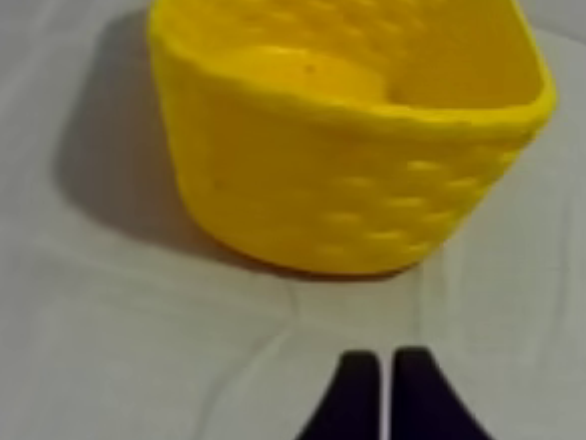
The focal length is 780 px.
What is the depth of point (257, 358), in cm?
35.0
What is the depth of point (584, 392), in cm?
38.5
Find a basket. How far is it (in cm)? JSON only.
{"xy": [368, 35], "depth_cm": 52.3}
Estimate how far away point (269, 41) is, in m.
0.519
